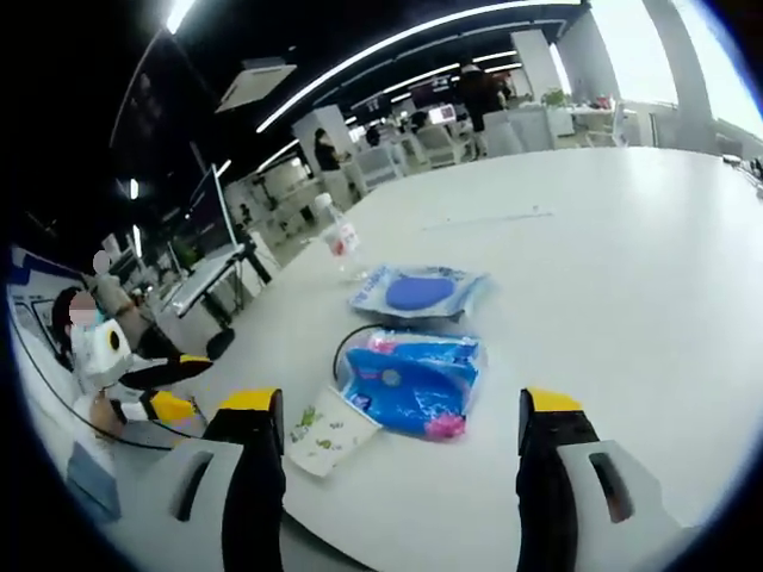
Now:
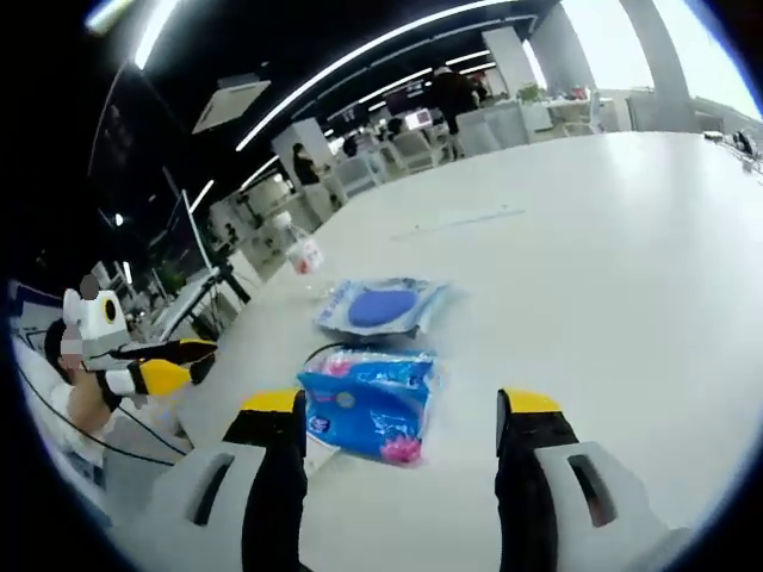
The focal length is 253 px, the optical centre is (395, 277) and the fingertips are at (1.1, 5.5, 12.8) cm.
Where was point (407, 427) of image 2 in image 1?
[451, 405]
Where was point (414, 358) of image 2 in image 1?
[458, 340]
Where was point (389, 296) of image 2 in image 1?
[426, 282]
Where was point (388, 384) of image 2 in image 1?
[436, 363]
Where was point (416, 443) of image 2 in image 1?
[460, 420]
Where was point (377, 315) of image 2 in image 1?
[416, 299]
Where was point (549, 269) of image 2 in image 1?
[575, 270]
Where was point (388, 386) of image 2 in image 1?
[436, 365]
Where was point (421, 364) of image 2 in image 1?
[465, 346]
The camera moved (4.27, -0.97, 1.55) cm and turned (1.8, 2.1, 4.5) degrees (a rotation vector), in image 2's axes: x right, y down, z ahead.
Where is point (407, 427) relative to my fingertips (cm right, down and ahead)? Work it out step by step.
Same point in image 1: (451, 405)
Lens distortion: too large to triangulate
Depth ≈ 18.5 cm
Right of the camera ≈ 1.0 cm
Down from the camera ≈ 12.6 cm
From the fingertips = (right, down, depth) - fingertips = (1.0, 12.6, 18.5) - (1.1, 5.5, 12.8) = (-0.1, 7.1, 5.7) cm
If I closed now, would that point be between the fingertips? no
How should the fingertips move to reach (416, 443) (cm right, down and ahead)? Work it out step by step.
Same point in image 1: (460, 420)
Lens distortion: too large to triangulate
Depth ≈ 17.1 cm
Right of the camera ≈ 1.7 cm
Down from the camera ≈ 13.4 cm
From the fingertips = (right, down, depth) - fingertips = (1.7, 13.4, 17.1) - (1.1, 5.5, 12.8) = (0.6, 7.9, 4.3) cm
If I closed now, would that point be between the fingertips? no
